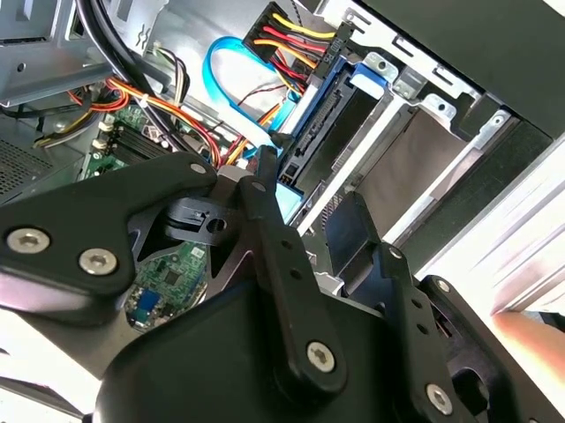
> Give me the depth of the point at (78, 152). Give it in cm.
Close to 36.8cm.
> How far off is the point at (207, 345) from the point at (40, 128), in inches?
Looks like 15.4in.
